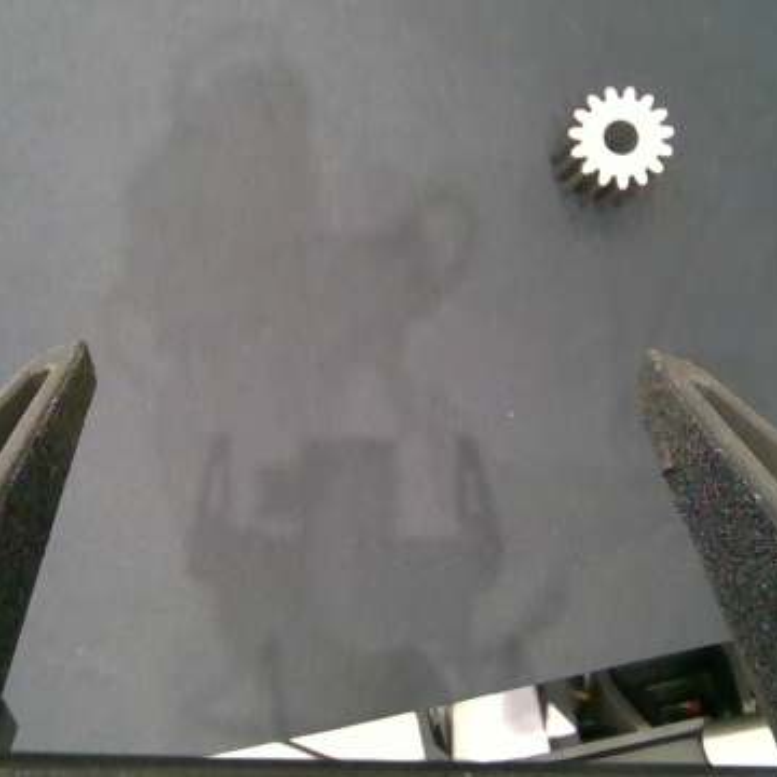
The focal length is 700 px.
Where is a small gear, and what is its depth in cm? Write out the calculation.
Pixel: (611, 152)
Opposite edges: (576, 110), (649, 183)
Size in pixels = √((649 − 576)² + (183 − 110)²) = 103 px
True size ≈ 4.3 cm
Distance = focal length × true size ÷ size in pixels = 700 × 4.3 ÷ 103 = 29.2 cm
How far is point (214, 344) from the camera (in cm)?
31.1
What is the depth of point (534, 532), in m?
0.304
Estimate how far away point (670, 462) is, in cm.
11.4
